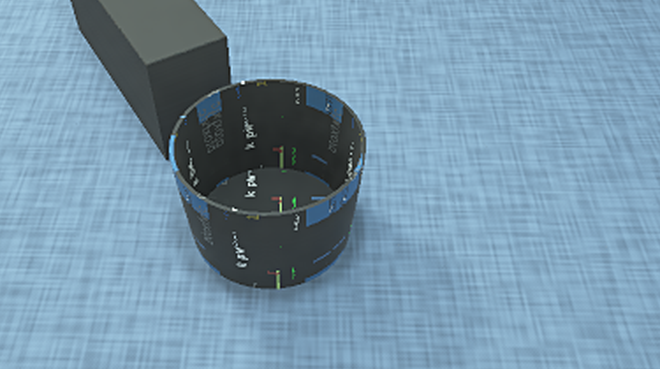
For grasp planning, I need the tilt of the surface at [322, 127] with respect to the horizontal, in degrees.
87
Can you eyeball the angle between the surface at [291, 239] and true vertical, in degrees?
3
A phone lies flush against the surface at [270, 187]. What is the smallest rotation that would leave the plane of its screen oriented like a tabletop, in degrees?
0
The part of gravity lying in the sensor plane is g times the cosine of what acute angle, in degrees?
47
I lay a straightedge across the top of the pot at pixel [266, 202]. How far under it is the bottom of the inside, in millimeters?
91
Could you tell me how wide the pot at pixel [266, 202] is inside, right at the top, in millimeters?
137
